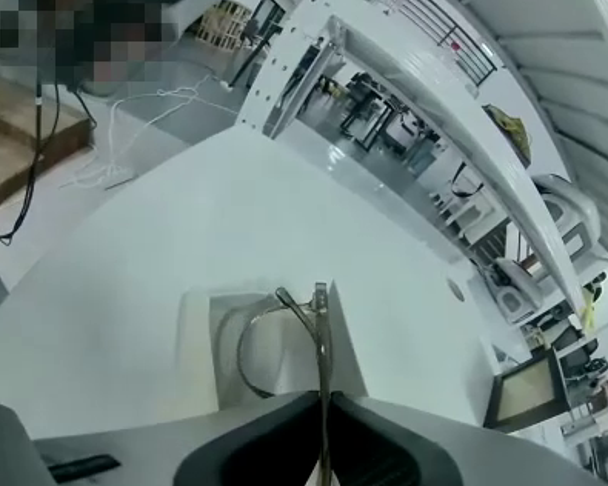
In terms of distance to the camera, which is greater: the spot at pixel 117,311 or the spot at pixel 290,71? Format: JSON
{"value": "spot at pixel 290,71"}
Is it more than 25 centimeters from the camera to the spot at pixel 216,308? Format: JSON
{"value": false}
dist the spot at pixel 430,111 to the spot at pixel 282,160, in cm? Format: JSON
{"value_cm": 38.5}
